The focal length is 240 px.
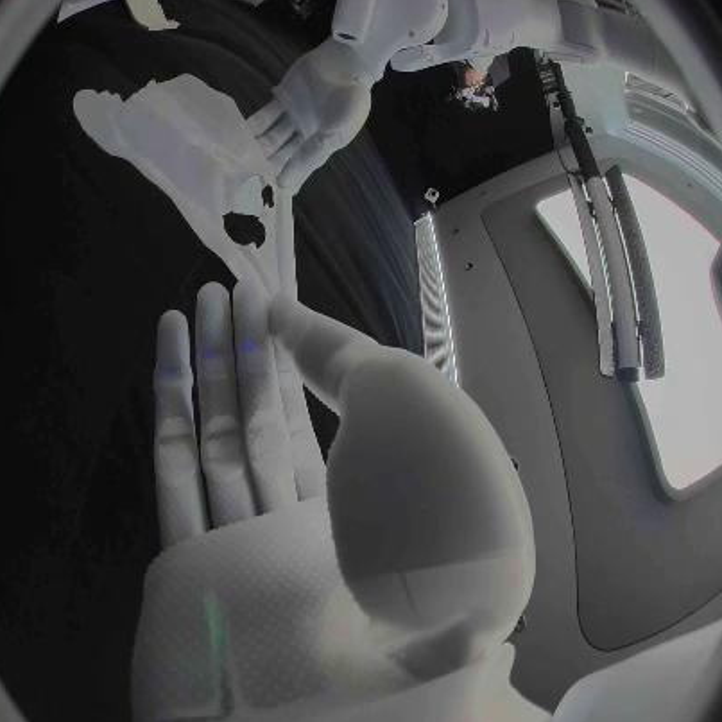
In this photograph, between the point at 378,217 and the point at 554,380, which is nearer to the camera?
the point at 554,380

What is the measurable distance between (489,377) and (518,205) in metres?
1.438

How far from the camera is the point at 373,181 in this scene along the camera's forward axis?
1.699 m

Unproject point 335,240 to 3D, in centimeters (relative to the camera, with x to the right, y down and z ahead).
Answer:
(-10.2, -41.3, 99.0)

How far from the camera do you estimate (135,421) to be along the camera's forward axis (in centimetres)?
26.4

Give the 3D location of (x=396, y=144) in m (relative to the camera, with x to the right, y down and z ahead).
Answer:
(0.397, -1.809, 2.160)

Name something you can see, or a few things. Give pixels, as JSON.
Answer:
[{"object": "mask", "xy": [190, 137]}]

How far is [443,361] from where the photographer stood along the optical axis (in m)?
1.625

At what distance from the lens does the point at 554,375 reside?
111.7 cm

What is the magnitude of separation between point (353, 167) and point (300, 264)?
101.9 centimetres

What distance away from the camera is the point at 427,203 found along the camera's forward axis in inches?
100.55

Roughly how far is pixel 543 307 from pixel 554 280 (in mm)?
204

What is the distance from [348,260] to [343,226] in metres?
0.157

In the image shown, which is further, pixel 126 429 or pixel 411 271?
pixel 411 271

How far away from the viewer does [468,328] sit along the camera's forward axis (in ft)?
5.386

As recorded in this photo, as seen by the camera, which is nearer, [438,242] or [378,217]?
[378,217]

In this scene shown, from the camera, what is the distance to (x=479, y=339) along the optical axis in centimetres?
154.3

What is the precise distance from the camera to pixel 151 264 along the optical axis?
338 mm
